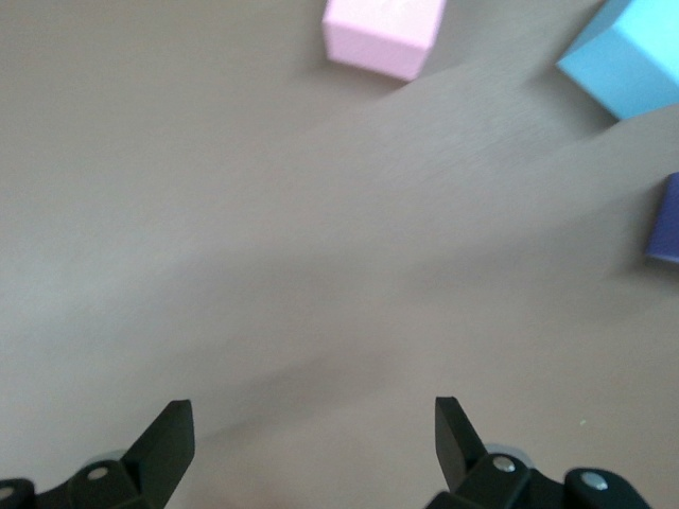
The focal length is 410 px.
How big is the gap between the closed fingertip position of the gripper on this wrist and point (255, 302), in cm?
15.1

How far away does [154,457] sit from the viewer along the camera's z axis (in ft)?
0.39

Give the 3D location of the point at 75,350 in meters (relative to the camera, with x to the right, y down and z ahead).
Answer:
(-0.204, 0.072, 0.312)

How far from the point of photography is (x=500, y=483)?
97 mm

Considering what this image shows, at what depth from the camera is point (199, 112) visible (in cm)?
28.7

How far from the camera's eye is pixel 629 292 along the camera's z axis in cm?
29.3

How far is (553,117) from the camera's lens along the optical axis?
27.9 cm

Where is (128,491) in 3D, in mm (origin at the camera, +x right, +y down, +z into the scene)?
(-49, 54, 94)

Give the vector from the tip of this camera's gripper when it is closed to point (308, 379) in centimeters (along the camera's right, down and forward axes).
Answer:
(-1.5, 3.3, 14.5)

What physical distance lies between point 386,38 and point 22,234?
292 millimetres

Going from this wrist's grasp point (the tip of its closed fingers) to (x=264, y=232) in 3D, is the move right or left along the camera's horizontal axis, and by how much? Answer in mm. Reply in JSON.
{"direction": "left", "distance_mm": 45}

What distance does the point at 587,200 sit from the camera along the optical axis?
0.938ft

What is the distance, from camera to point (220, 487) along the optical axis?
32.2cm

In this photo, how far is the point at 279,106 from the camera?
0.28 m

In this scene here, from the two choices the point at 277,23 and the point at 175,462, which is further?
the point at 277,23

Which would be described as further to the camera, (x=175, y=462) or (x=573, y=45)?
(x=573, y=45)

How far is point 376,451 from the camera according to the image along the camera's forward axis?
0.32 m

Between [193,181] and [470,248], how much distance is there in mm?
204

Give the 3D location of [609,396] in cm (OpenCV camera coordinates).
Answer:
(20.0, 10.5, 30.4)

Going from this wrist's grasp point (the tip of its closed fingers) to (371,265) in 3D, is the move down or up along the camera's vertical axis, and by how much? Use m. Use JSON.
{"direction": "up", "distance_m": 0.053}

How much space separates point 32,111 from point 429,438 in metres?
0.38

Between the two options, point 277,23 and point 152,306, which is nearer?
point 277,23

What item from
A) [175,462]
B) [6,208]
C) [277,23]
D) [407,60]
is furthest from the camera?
[6,208]

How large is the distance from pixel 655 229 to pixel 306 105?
0.26m

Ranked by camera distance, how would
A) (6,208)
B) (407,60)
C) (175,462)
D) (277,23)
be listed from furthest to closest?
(6,208) > (277,23) > (407,60) > (175,462)

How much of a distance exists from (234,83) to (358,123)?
3.54 inches

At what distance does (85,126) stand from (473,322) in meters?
0.31
